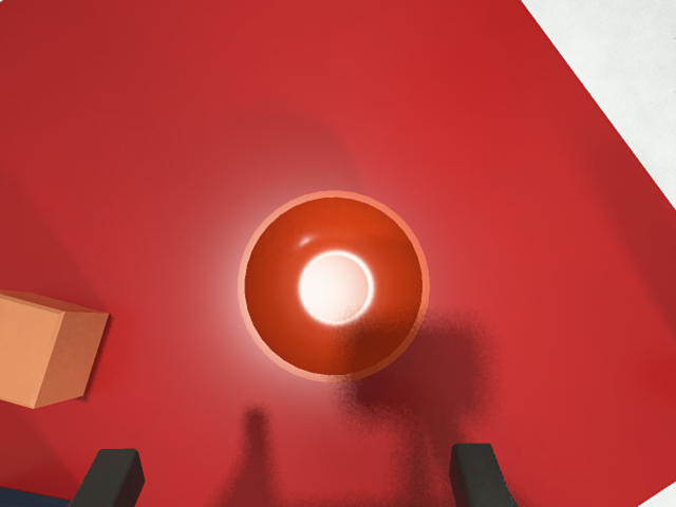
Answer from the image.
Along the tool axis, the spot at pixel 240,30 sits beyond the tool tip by one hundred ninety-nine millimetres.
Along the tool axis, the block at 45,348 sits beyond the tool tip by eighty-one millimetres.
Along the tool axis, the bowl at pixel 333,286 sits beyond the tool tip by one hundred twenty-one millimetres.
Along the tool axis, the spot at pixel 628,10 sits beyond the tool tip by one hundred ninety-four millimetres.
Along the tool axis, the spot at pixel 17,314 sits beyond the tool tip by eighty-nine millimetres.
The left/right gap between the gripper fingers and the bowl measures nine millimetres right.
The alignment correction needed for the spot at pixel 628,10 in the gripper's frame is one hundred sixty millimetres right and one hundred two millimetres up.
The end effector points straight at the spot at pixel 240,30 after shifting thirty-nine millimetres left and ninety-three millimetres up.
